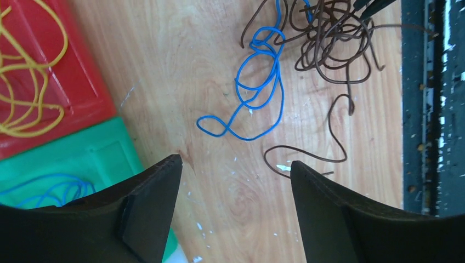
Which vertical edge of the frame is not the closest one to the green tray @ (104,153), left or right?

right

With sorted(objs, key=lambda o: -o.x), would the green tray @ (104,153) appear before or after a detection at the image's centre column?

after

